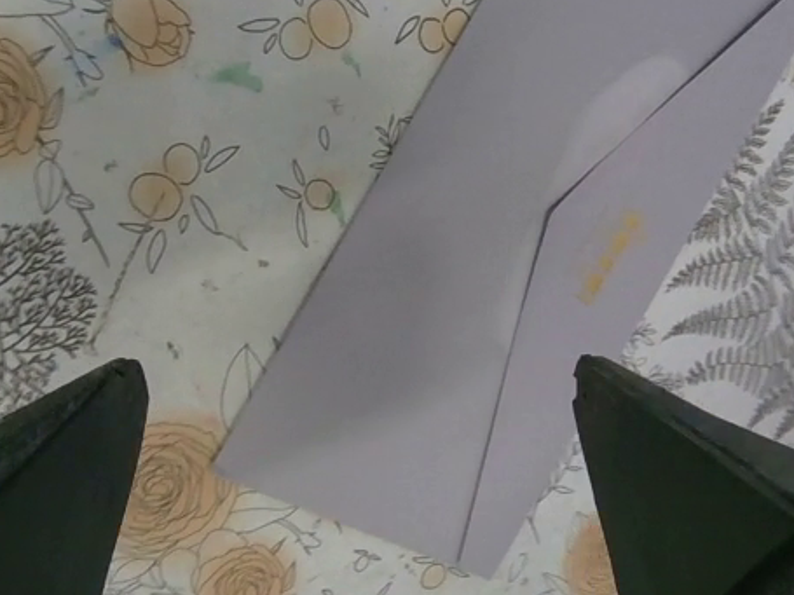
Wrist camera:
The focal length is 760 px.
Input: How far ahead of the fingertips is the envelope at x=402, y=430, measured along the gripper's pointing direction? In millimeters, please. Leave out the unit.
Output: 30
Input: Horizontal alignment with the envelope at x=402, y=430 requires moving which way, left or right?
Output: right
